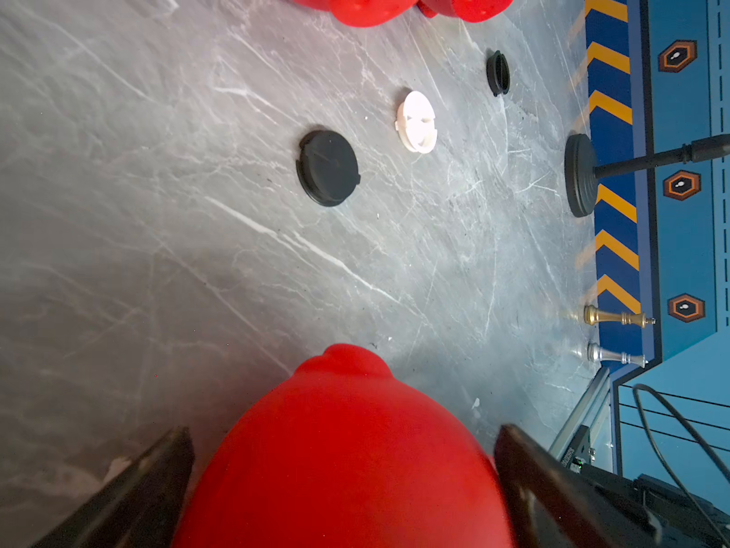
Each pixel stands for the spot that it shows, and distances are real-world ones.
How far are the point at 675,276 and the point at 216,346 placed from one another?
29.74 inches

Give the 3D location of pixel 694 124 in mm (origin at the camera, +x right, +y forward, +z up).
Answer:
(538, 536, 230)

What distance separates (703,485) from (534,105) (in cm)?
70.8

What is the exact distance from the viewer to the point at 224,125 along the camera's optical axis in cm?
12.0

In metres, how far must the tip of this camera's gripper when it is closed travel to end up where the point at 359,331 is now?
0.079

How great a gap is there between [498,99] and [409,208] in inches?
7.17

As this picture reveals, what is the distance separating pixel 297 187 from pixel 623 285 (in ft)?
2.356

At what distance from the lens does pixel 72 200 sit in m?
0.088

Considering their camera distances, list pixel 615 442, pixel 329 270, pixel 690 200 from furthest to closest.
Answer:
1. pixel 615 442
2. pixel 690 200
3. pixel 329 270

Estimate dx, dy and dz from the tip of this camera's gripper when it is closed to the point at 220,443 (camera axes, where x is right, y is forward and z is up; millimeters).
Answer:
(-52, 23, -14)

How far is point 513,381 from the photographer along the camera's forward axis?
1.066 feet

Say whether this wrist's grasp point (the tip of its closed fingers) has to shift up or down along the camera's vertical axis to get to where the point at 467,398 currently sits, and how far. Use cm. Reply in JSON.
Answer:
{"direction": "down", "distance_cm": 4.6}

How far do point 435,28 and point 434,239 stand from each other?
145 millimetres

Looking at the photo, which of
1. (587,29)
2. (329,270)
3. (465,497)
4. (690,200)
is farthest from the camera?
(587,29)

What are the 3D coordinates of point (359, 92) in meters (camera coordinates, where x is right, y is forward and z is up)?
(-0.004, 0.172, 0.096)

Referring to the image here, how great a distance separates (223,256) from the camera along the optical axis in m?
0.120

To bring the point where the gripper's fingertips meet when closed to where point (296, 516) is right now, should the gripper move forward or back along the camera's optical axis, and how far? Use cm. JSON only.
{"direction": "back", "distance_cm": 3.4}

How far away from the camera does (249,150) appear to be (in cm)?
12.7

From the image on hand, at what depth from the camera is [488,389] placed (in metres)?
0.284

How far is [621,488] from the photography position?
1.259 ft

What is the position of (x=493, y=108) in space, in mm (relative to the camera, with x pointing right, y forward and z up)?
(119, 293, 146)

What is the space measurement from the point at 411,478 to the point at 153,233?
0.107 m

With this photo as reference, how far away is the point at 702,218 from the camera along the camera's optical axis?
1.783 feet

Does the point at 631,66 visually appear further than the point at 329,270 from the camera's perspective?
Yes

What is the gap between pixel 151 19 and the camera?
102 millimetres

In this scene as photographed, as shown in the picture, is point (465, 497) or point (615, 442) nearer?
point (465, 497)

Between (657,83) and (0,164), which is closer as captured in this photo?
(0,164)
